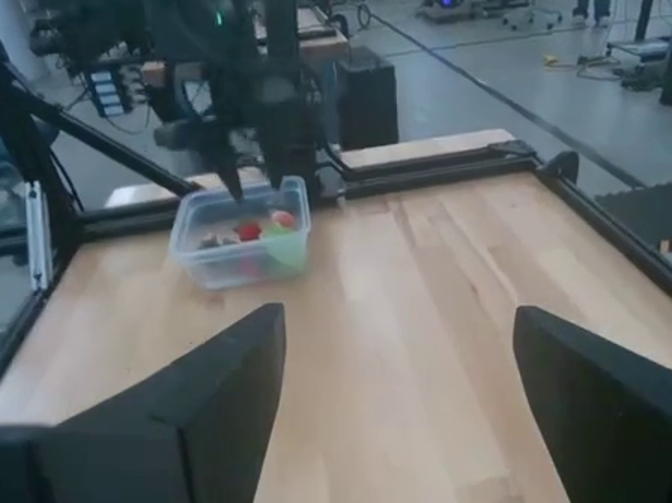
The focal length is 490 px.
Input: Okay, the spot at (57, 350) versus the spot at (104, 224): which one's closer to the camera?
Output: the spot at (57, 350)
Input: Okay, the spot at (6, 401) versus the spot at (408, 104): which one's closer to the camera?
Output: the spot at (6, 401)
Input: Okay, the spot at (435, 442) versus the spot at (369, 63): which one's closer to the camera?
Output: the spot at (435, 442)
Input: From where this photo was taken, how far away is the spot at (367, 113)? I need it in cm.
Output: 270.8 cm
